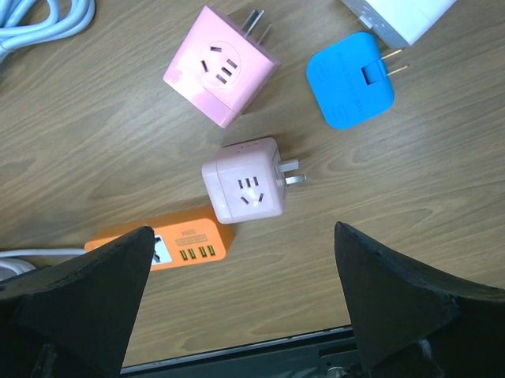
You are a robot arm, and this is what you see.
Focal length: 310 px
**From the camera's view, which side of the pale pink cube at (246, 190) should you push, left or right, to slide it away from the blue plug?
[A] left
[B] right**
[B] right

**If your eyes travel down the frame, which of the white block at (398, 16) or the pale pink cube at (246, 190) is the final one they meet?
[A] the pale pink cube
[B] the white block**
[A] the pale pink cube

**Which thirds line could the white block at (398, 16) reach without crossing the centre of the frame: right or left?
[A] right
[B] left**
[A] right

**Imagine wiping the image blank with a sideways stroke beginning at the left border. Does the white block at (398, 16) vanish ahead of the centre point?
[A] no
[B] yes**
[A] no

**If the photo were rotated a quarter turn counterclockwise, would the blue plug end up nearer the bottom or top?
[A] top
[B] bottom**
[A] top

